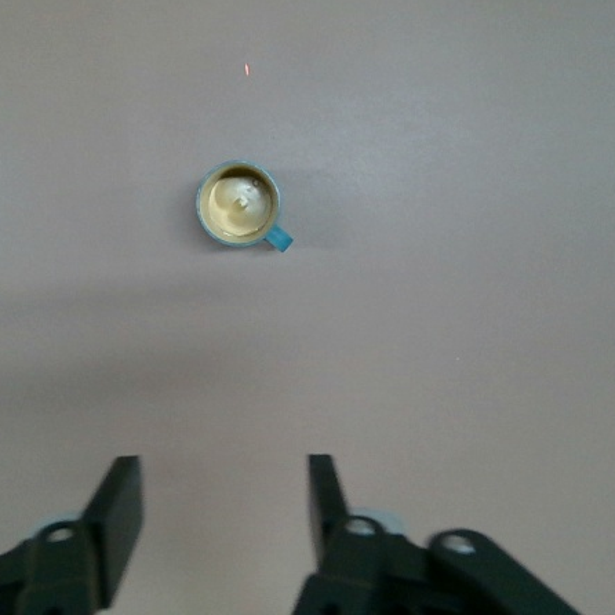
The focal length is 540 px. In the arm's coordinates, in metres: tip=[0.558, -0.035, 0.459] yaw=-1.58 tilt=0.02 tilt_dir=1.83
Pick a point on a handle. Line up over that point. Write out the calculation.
Handle: at (277, 236)
Where the gripper would land: (252, 289)
Offset right in the image: about 0.029 m
Offset up in the image: about 0.062 m
Image right, in the arm's axes = (cos(yaw), sin(yaw)) = (cos(-1.58), sin(-1.58)) = (-0.009, -1.000)
Image up, in the arm's axes = (-sin(yaw), cos(yaw)) = (1.000, -0.009)
Move = offset right * image right + offset up * image up = 0.029 * (-0.009, -1.000) + 0.062 * (1.000, -0.009) = (0.062, -0.030) m
New position = tip + move = (0.558, -0.035) + (0.062, -0.030) = (0.620, -0.065) m
Length of the move = sqrt(0.062^2 + (-0.030)^2) = 0.069 m
Lined up to begin with (within 0.02 m)? 0.069 >= 0.02, so no
